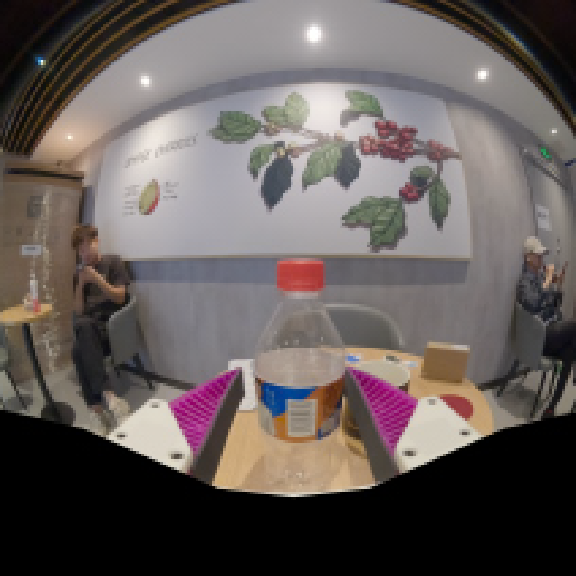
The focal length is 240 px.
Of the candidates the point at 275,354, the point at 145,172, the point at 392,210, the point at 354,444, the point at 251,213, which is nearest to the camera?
the point at 275,354

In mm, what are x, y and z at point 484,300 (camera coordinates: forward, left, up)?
(1200, -1345, -96)

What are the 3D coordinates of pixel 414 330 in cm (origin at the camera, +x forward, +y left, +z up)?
(131.7, -78.4, -26.7)

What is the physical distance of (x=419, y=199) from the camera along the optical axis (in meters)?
1.170

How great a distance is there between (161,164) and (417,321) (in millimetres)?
2072

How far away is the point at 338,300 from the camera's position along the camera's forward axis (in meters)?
1.373

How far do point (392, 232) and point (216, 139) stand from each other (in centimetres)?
127.7

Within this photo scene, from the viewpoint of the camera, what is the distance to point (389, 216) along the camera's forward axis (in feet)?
3.996

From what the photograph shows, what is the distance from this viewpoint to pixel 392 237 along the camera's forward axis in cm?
123.3

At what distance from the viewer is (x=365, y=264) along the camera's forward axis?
1.317m

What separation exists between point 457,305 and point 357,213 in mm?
890

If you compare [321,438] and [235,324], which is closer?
[321,438]

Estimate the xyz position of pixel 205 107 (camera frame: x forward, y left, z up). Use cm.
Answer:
(129.1, 62.7, 133.1)

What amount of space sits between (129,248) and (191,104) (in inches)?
48.80

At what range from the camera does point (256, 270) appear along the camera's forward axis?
142.8 cm

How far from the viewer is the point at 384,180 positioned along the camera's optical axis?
119.2cm

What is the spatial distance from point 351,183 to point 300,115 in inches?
22.54

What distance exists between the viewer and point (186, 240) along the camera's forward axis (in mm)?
1438

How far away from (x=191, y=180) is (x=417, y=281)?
157.4 cm

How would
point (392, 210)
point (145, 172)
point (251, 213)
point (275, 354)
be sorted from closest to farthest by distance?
point (275, 354) → point (392, 210) → point (251, 213) → point (145, 172)

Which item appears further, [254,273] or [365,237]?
[254,273]

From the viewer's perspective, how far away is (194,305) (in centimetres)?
153.6
